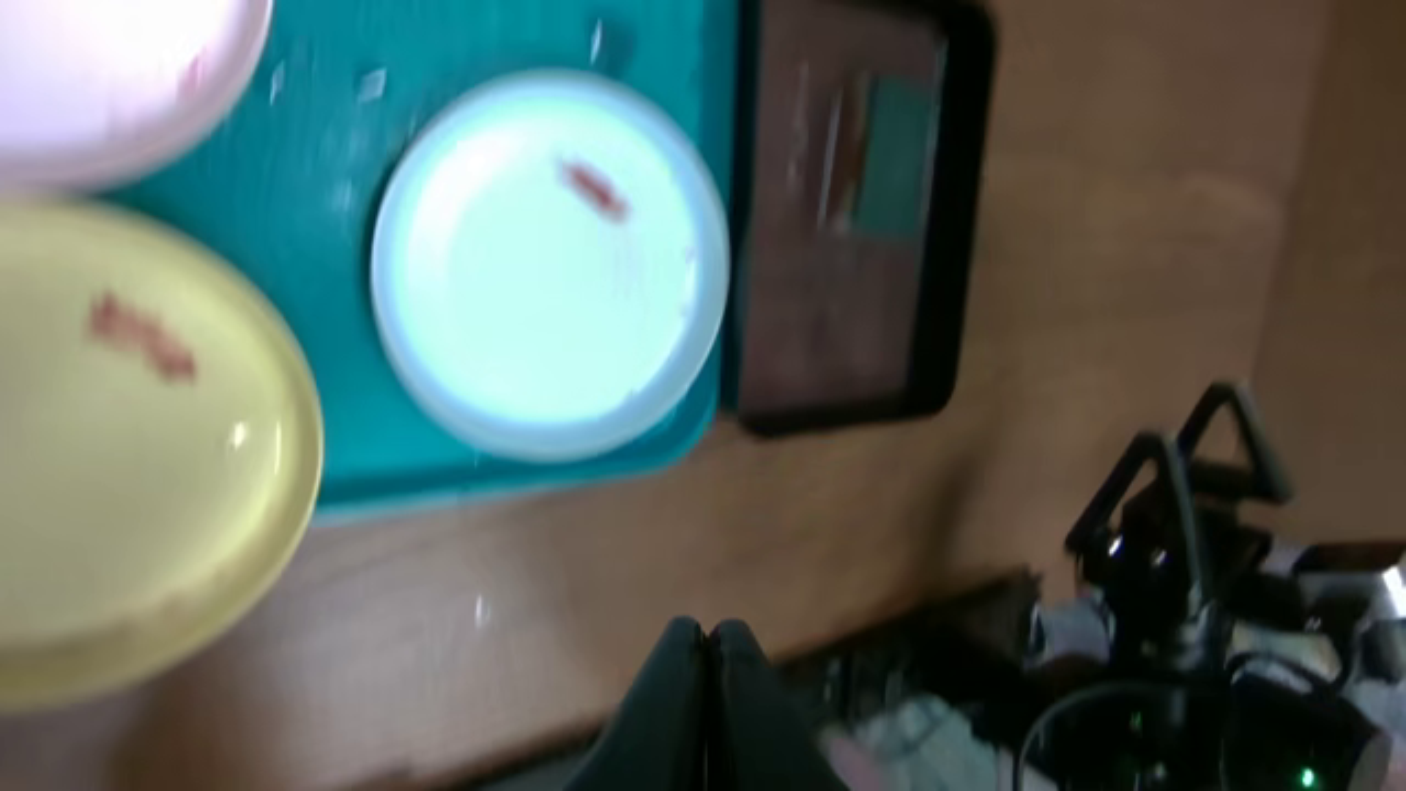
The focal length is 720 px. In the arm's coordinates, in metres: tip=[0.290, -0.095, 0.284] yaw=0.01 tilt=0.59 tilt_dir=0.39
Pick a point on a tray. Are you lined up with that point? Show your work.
Tray: pixel (271, 194)
Going straight down, the gripper lands at: (380, 340)
Offset right in the image ≈ -0.035 m
Offset up in the image ≈ 0.064 m
Image right, in the arm's axes = (cos(yaw), sin(yaw)) = (cos(0.01), sin(0.01)) = (1.000, 0.010)
Image up, in the arm's axes = (-sin(yaw), cos(yaw)) = (-0.010, 1.000)
Move = offset right × image right + offset up × image up = -0.035 × (1.000, 0.010) + 0.064 × (-0.010, 1.000) = (-0.036, 0.064) m
Goal = tip + move = (0.290, -0.095) + (-0.036, 0.064) = (0.254, -0.031) m
Distance to move = √((-0.036)² + 0.064²) = 0.073 m
Lined up (within 0.02 m)? 0.073 ≥ 0.02, so no
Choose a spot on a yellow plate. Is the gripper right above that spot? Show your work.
Yellow plate: pixel (159, 394)
Going straight down, the gripper lands at: (380, 340)
Offset right in the image ≈ -0.084 m
Offset up in the image ≈ -0.015 m
Image right, in the arm's axes = (cos(yaw), sin(yaw)) = (cos(0.01), sin(0.01)) = (1.000, 0.010)
Image up, in the arm's axes = (-sin(yaw), cos(yaw)) = (-0.010, 1.000)
Move = offset right × image right + offset up × image up = -0.084 × (1.000, 0.010) + (-0.015) × (-0.010, 1.000) = (-0.084, -0.016) m
Goal = tip + move = (0.290, -0.095) + (-0.084, -0.016) = (0.206, -0.111) m
Distance to move = √((-0.084)² + (-0.016)²) = 0.086 m
Lined up (within 0.02 m)? 0.086 ≥ 0.02, so no
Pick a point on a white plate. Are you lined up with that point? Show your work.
White plate: pixel (550, 251)
Going straight down, the gripper lands at: (380, 340)
Offset right in the image ≈ 0.085 m
Offset up in the image ≈ 0.038 m
Image right, in the arm's axes = (cos(yaw), sin(yaw)) = (cos(0.01), sin(0.01)) = (1.000, 0.010)
Image up, in the arm's axes = (-sin(yaw), cos(yaw)) = (-0.010, 1.000)
Move = offset right × image right + offset up × image up = 0.085 × (1.000, 0.010) + 0.038 × (-0.010, 1.000) = (0.085, 0.039) m
Goal = tip + move = (0.290, -0.095) + (0.085, 0.039) = (0.375, -0.056) m
Distance to move = √(0.085² + 0.039²) = 0.094 m
Lined up (within 0.02 m)? 0.094 ≥ 0.02, so no
